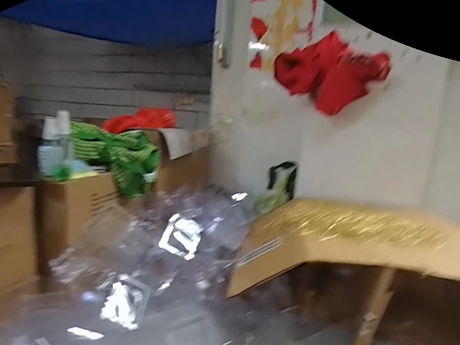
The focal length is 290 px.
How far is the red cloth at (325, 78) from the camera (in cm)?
75.1
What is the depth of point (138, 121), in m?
0.830
